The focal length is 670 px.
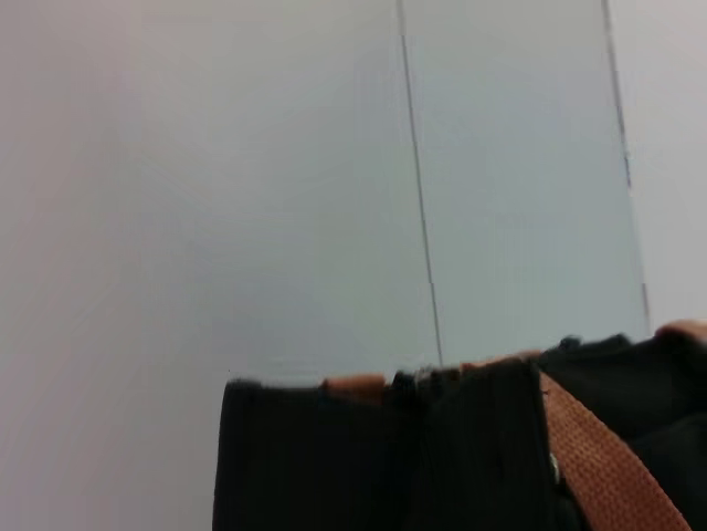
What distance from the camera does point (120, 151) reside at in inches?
18.38

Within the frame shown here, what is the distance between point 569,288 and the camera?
83.1 centimetres

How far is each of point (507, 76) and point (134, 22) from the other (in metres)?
0.449

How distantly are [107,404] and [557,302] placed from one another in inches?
21.65

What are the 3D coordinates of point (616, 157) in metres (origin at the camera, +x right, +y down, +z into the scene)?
(0.380, -0.156, 0.953)

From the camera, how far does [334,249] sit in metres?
0.574

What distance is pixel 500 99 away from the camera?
75.9 cm

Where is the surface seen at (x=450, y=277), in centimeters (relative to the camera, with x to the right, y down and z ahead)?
(10.4, 0.8, 67.3)

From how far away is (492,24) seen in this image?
76.9 centimetres

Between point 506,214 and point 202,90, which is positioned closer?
point 202,90

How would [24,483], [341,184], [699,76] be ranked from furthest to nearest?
1. [699,76]
2. [341,184]
3. [24,483]

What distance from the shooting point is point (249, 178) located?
525mm

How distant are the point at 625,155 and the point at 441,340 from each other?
1.586 feet

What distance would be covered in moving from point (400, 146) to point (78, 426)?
0.369m

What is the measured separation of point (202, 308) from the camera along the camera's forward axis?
49.7 centimetres

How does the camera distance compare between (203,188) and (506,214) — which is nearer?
(203,188)

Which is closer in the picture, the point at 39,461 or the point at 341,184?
the point at 39,461

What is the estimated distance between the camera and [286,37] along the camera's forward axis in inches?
21.89

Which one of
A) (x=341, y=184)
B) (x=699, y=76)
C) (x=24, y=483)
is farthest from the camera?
(x=699, y=76)

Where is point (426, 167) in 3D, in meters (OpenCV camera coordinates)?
(0.079, -0.099, 0.659)

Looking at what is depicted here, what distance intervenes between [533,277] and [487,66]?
0.241 m

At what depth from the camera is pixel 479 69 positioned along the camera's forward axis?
0.734 m

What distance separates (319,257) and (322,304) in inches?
1.57
